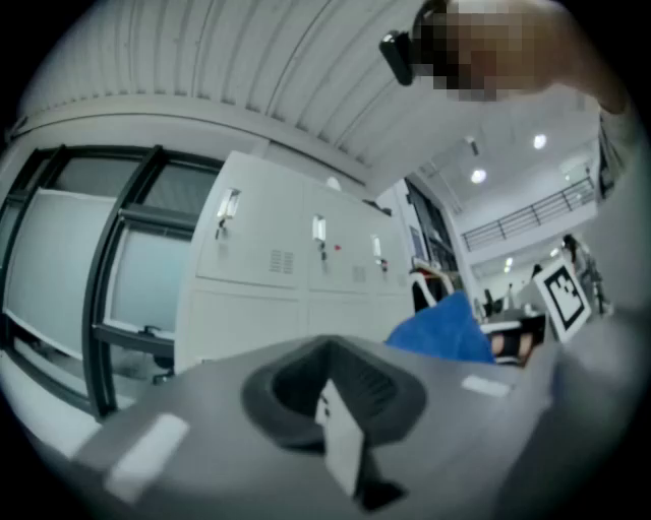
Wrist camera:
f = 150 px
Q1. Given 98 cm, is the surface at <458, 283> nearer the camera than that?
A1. No.

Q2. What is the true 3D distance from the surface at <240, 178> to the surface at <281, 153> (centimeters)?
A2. Roughly 100.7 cm.

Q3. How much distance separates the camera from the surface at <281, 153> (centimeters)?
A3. Looks like 115.9 cm.

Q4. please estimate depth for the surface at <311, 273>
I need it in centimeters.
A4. 45.6 cm.

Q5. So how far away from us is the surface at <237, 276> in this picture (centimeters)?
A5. 34.2 cm or so.

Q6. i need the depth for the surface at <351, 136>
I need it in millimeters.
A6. That's 1282 mm.

